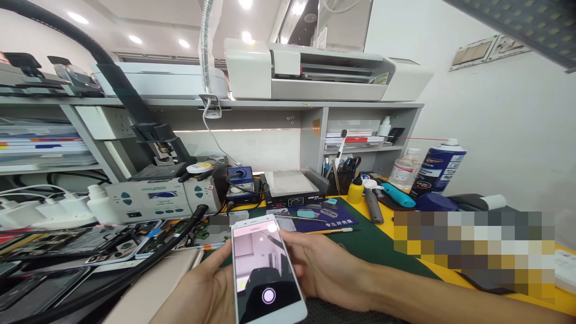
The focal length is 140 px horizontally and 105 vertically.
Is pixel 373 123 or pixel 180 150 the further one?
pixel 373 123

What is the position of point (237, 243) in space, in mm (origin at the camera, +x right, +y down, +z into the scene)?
(-65, 148, 197)

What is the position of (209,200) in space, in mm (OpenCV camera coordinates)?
(-173, 114, 326)

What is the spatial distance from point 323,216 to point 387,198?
0.701 ft

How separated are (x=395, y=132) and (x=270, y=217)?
554 millimetres

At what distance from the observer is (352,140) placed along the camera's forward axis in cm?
42.5

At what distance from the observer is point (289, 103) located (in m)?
0.351

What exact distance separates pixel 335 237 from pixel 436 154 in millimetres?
367

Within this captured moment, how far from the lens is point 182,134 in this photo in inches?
19.47

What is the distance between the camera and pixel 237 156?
558 millimetres

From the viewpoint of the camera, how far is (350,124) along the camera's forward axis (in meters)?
0.422

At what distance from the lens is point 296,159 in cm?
62.0

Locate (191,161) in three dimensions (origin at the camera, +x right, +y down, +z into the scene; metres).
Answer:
(-0.240, 0.000, 0.365)

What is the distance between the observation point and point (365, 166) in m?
0.644

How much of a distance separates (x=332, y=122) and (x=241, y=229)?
0.399m

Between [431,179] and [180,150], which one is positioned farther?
[431,179]

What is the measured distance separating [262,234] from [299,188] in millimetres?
200

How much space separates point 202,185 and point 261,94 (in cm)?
29.6

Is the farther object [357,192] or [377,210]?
[357,192]

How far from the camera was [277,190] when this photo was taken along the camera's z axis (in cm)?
38.6

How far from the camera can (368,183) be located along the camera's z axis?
17.79 inches
